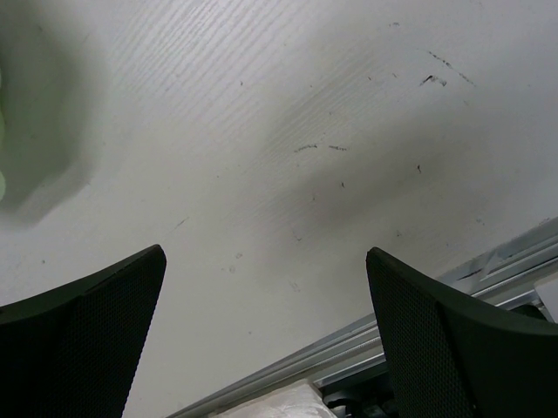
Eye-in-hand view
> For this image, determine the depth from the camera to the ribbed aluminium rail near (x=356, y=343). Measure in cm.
About 30.1 cm
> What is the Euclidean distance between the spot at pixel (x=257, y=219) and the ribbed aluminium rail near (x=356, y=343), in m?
About 0.146 m
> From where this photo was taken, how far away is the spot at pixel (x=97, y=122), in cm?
About 24.1 cm
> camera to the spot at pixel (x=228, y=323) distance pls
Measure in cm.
About 30.6 cm
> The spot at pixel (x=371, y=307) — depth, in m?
About 0.277 m
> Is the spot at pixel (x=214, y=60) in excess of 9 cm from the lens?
Yes
